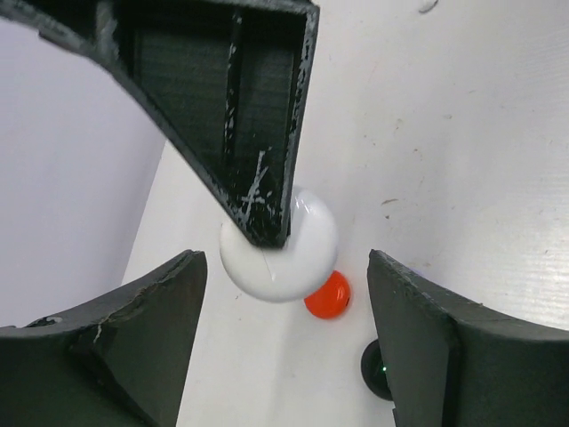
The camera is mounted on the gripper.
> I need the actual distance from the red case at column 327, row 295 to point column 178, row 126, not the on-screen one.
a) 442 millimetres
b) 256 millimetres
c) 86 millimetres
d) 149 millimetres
b) 256 millimetres
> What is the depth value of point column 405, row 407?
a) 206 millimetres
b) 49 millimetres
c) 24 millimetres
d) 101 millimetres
d) 101 millimetres
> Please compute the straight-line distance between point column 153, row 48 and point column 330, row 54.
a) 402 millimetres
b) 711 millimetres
a) 402 millimetres
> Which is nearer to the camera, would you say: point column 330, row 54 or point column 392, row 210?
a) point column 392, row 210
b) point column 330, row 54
a) point column 392, row 210
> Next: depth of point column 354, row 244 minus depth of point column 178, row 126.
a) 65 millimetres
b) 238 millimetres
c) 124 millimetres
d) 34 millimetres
b) 238 millimetres
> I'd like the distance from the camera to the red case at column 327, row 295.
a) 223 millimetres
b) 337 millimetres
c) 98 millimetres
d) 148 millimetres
b) 337 millimetres
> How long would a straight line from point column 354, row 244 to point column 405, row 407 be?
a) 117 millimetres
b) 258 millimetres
b) 258 millimetres
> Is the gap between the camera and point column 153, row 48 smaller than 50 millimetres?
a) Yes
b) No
b) No
